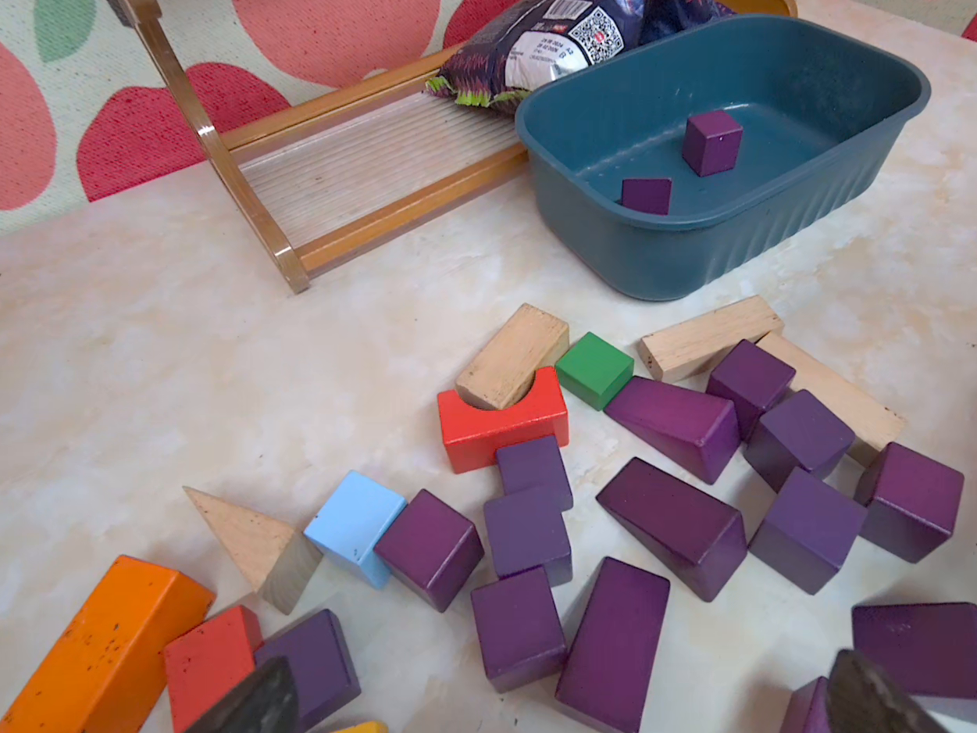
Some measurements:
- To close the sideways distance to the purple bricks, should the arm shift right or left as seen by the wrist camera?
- right
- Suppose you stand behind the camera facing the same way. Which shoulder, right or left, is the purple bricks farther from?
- left
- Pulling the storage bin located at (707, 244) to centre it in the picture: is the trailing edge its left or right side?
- right
